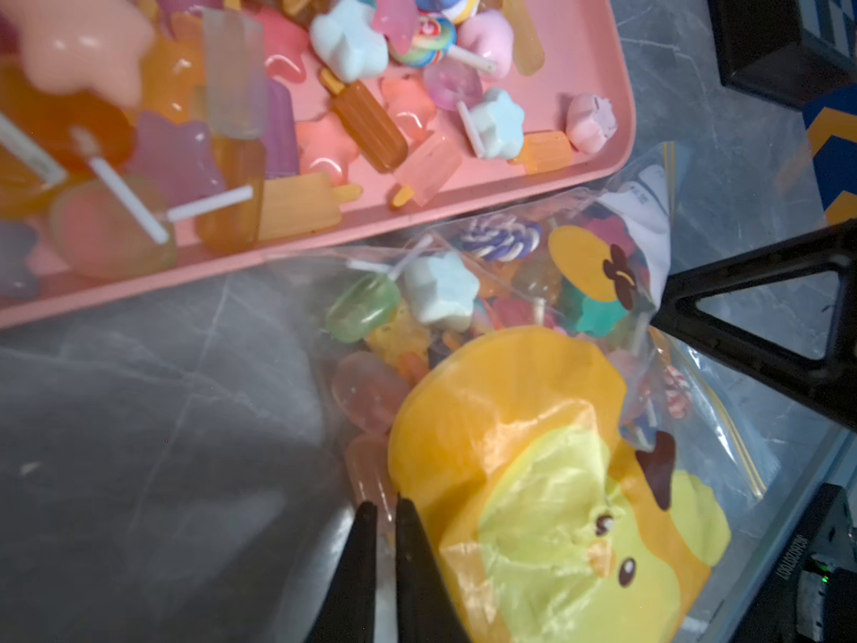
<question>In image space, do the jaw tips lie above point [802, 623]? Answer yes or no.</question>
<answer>Yes.</answer>
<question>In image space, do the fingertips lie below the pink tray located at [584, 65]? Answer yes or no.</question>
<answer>Yes.</answer>
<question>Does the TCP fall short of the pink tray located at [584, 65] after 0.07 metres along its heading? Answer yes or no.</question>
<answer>Yes.</answer>
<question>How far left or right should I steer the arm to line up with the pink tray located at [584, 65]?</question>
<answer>9.4 centimetres to the right.</answer>
